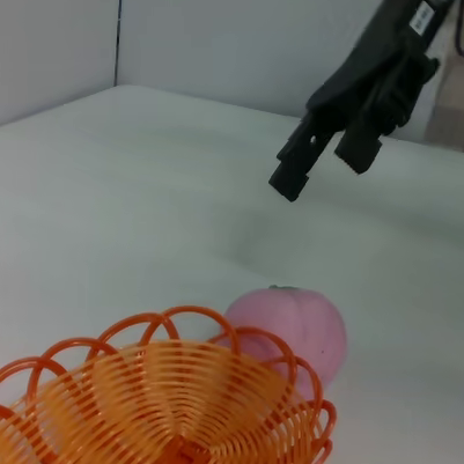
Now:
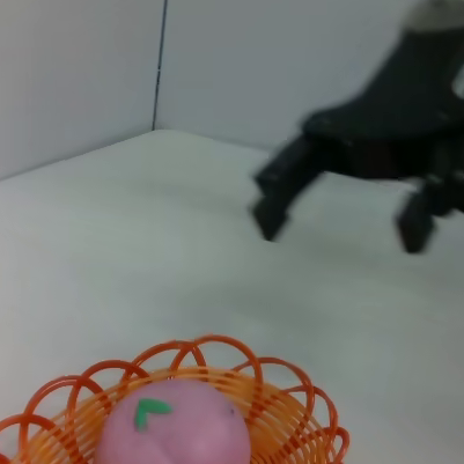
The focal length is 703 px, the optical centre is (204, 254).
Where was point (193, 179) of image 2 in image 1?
[160, 137]
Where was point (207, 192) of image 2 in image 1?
[175, 151]
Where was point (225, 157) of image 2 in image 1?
[192, 113]
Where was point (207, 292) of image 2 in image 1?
[179, 258]
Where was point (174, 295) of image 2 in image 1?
[143, 262]
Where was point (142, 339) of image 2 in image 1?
[111, 311]
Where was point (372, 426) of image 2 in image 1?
[356, 396]
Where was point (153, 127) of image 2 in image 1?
[115, 83]
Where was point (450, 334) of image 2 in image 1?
[432, 295]
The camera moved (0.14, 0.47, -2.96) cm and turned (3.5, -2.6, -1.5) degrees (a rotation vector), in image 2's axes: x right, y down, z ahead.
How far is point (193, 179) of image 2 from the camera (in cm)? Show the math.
Same point in image 1: (160, 137)
Lens distortion: small
Without the rotation = (160, 137) rotated by (-3.5, 2.6, 1.5) degrees = (195, 180)
Shift in x = 195 - 193 = 2 px, too small to triangulate
Depth by eye ≈ 77.5 cm
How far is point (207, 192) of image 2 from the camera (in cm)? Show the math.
Same point in image 1: (175, 151)
Lens distortion: small
Without the rotation = (175, 151) rotated by (-3.5, 2.6, 1.5) degrees = (209, 194)
Shift in x = 209 - 207 = 2 px, too small to triangulate
Depth by eye ≈ 74.1 cm
